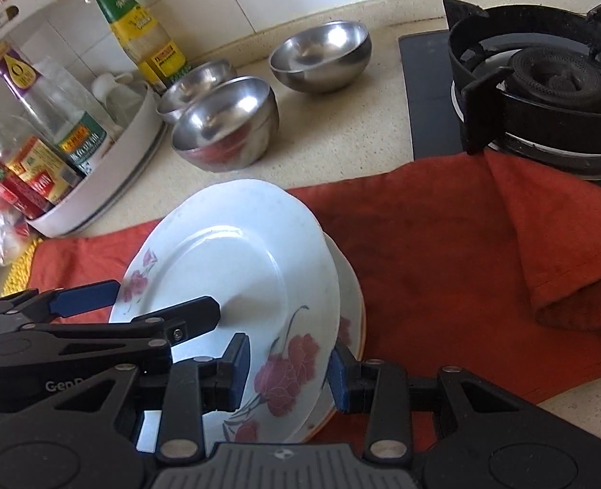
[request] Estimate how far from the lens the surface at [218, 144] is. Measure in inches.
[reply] 11.5 in
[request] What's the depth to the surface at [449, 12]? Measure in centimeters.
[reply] 28.0 cm
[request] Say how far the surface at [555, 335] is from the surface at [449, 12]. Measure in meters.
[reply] 0.309 m
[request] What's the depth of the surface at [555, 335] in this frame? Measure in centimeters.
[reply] 15.1 cm
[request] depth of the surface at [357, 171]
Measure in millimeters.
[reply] 289 mm
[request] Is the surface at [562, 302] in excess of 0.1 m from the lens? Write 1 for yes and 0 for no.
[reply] 1
